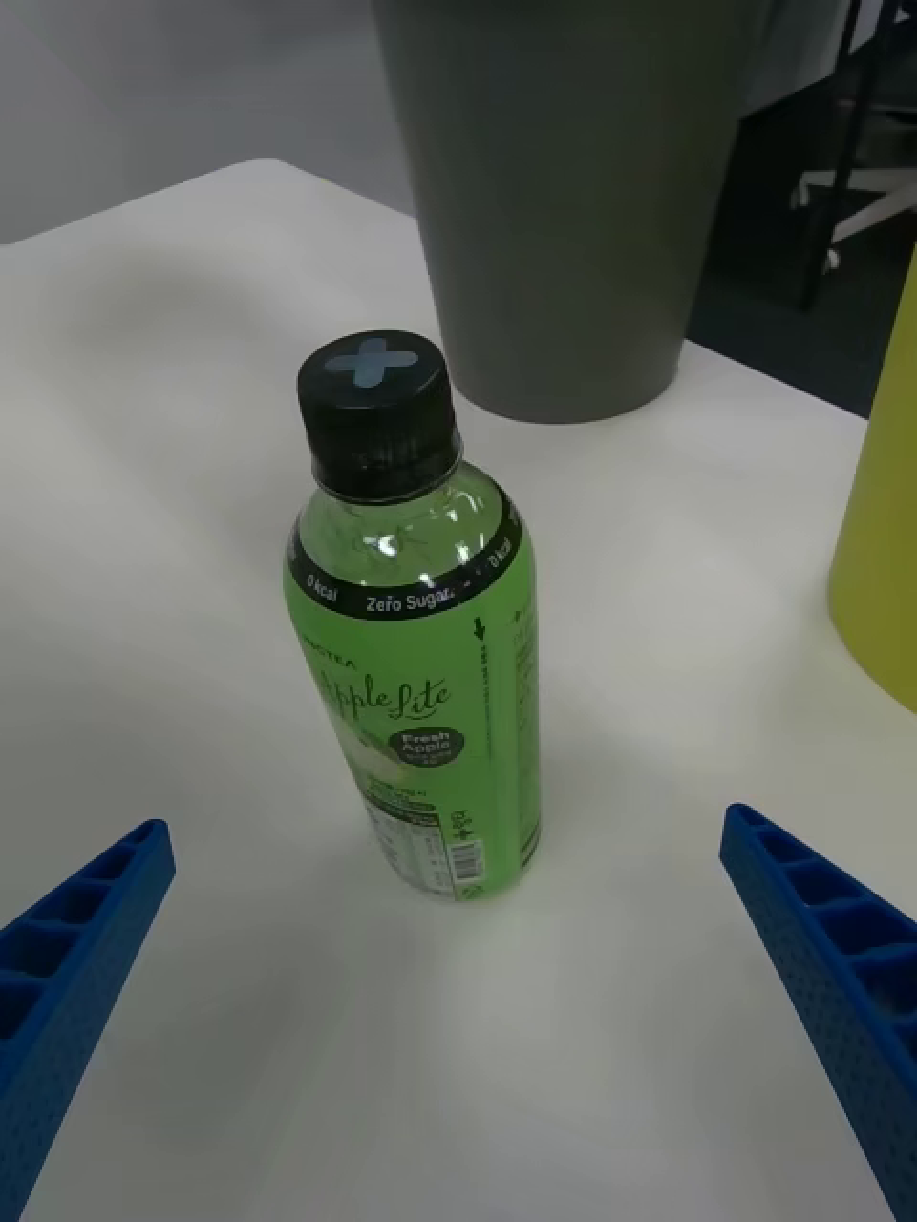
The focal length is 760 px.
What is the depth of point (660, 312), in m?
0.424
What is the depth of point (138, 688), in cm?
36.3
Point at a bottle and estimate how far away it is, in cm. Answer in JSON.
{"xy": [417, 650], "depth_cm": 16.7}
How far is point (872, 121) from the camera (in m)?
1.868
